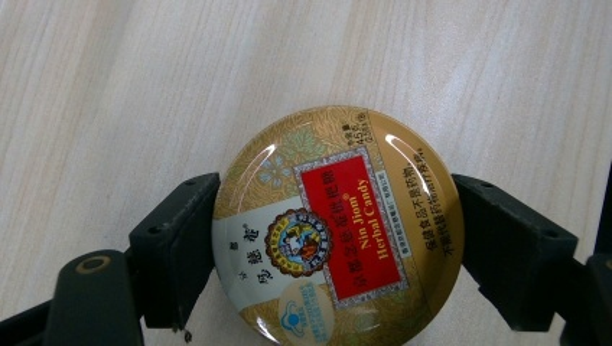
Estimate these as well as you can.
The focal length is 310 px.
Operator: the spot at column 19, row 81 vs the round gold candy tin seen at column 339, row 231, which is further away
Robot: The spot at column 19, row 81.
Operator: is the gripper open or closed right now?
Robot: It's partly open, with a jaw on either side of the object between them.
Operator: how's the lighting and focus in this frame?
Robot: Evenly lit, slightly soft, some glare
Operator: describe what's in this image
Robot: A round gold Nin Jiom Herbal Candy tin with a red label sits between two black gripper fingers over a light wood-grain surface.
